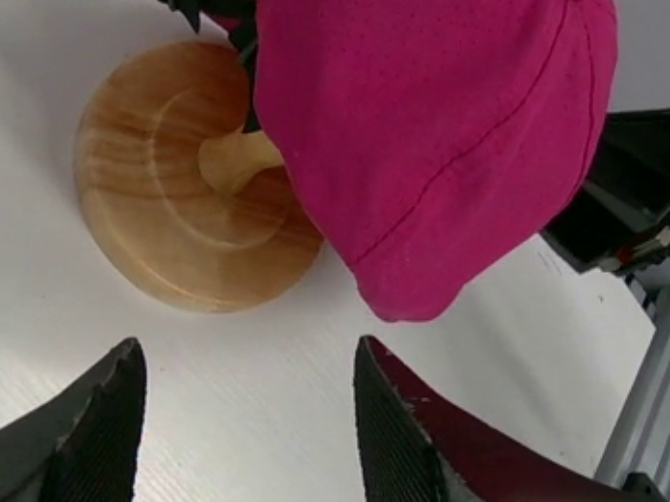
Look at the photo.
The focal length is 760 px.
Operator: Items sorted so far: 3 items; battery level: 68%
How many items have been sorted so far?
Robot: So far, 3 items have been sorted.
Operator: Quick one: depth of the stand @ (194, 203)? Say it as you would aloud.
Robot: Thirty-eight centimetres.
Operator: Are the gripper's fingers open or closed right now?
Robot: The gripper is open, with a wide gap between its fingers.
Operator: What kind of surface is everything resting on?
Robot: A plain white surface
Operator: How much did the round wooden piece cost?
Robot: I can't tell from the photo what the wooden piece cost.
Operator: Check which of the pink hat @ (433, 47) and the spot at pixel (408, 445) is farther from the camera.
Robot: The pink hat @ (433, 47).
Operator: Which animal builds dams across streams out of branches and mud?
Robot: Beavers build dams out of branches and mud.
